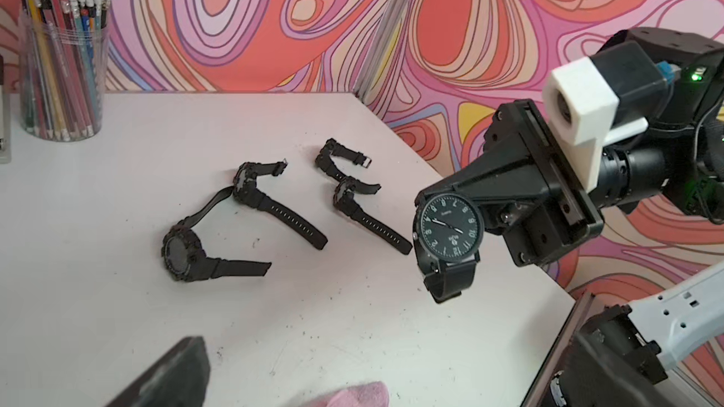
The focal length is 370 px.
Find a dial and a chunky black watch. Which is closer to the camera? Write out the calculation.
Dial: pixel (450, 218), depth ~ 23.3 cm
Chunky black watch: pixel (249, 195), depth ~ 51.9 cm
Depths: 23.3 < 51.9
Closer: dial
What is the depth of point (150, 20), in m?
0.63
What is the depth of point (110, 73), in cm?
62.4
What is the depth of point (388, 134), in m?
0.92
